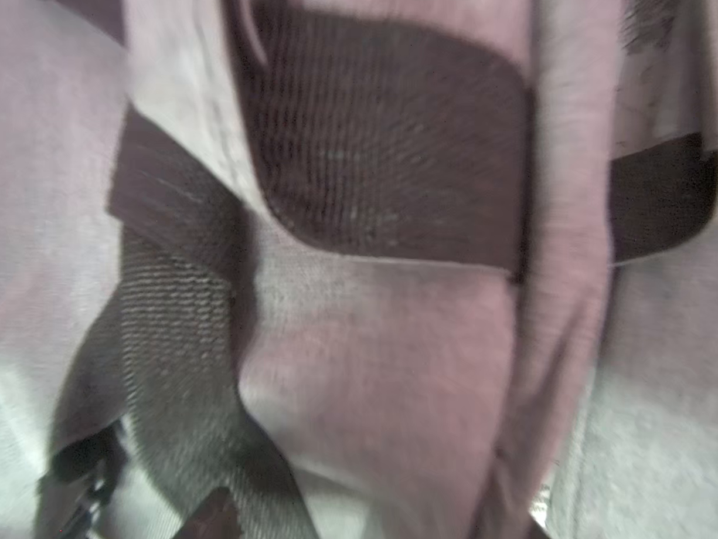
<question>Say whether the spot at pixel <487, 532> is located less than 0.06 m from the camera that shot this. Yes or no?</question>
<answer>No</answer>
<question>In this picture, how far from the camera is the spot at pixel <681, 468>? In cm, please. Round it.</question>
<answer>11 cm</answer>
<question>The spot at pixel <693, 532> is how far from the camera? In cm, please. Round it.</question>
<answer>11 cm</answer>
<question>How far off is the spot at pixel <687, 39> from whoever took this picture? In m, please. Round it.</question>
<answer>0.10 m</answer>
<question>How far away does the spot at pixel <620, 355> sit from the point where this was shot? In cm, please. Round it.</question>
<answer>11 cm</answer>
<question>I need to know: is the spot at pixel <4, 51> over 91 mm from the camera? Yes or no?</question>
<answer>Yes</answer>
